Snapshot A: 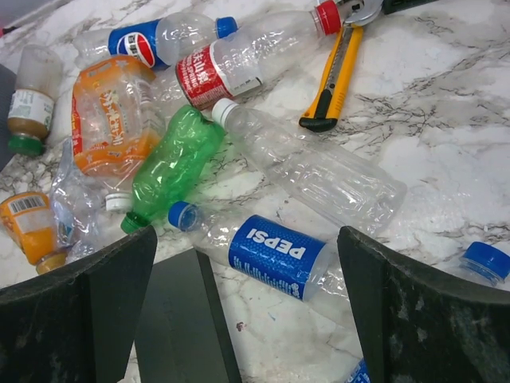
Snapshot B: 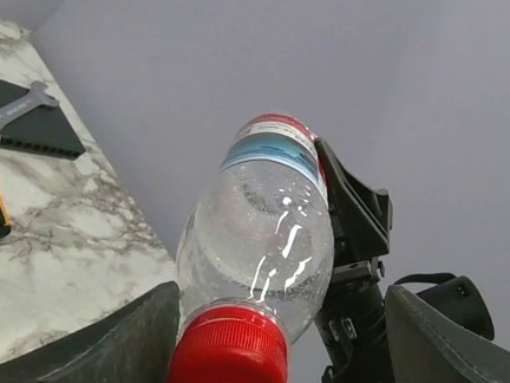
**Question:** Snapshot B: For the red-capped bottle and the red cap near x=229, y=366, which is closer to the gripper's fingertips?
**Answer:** red-capped bottle

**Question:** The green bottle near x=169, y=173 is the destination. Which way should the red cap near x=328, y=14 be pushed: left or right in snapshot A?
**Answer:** left

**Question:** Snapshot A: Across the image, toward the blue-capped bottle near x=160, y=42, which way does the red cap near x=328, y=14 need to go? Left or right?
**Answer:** left

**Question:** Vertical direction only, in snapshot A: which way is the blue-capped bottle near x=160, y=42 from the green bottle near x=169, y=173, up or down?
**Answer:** up

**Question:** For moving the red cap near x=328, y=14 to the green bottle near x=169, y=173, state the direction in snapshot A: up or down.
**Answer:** down

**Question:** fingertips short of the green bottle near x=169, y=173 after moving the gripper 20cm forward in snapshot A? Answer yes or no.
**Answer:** No

